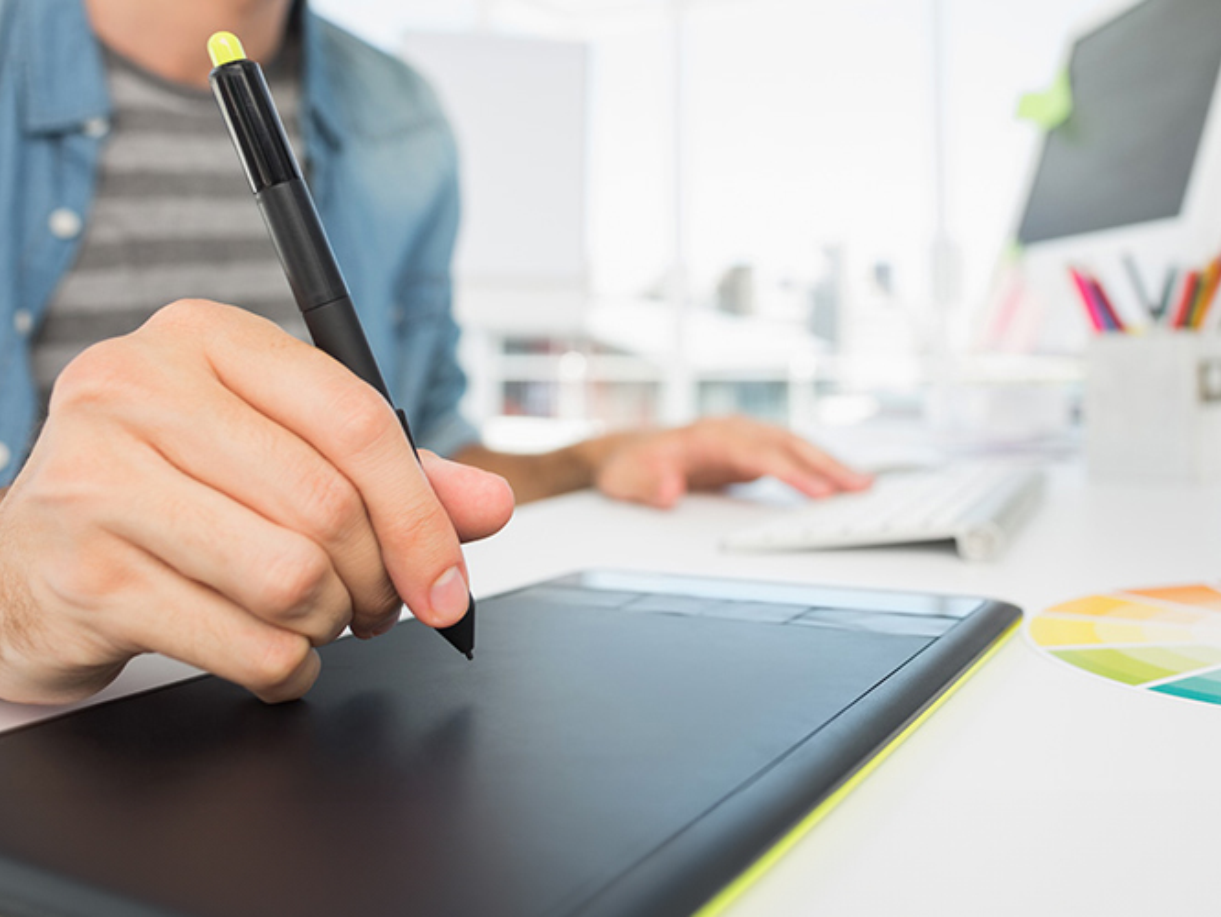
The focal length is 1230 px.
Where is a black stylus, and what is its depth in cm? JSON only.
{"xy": [301, 239], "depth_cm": 28.4}
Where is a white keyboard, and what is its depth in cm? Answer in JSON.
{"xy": [910, 512], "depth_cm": 49.5}
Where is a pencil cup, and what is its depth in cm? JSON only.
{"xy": [1161, 408], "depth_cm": 68.3}
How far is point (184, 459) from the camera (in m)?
0.265
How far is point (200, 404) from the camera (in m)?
0.264
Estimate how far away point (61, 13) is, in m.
0.722
